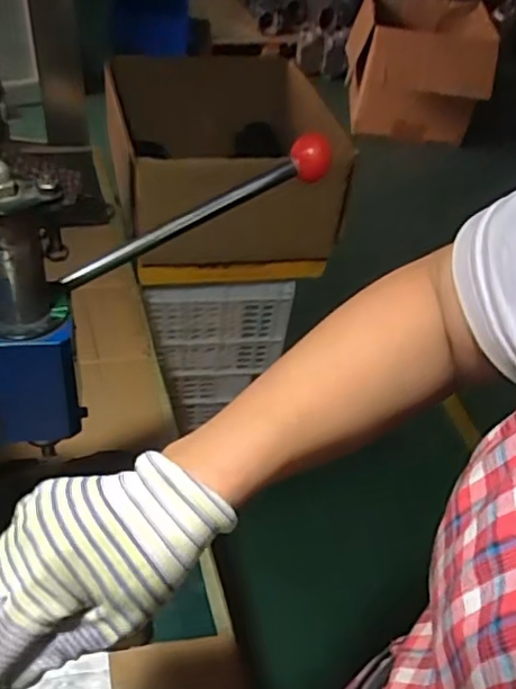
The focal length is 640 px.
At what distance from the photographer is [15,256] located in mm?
398

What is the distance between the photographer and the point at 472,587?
9.00 inches

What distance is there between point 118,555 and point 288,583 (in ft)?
4.166

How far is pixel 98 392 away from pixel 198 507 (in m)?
0.664

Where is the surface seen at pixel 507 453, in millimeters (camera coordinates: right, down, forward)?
(96, 45, 255)

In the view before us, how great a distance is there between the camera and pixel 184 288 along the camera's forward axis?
1.351 meters

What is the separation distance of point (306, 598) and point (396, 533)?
26.9 cm

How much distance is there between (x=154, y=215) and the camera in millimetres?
1232

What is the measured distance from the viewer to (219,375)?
5.068 feet

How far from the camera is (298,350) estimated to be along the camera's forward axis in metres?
0.400

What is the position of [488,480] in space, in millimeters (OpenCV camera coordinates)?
(91, 56, 258)

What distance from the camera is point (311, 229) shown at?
131.7 centimetres

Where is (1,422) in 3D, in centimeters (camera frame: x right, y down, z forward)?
(-19.2, 6.0, 46.3)

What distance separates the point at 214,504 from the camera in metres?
0.314

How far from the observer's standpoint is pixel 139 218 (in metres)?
1.227
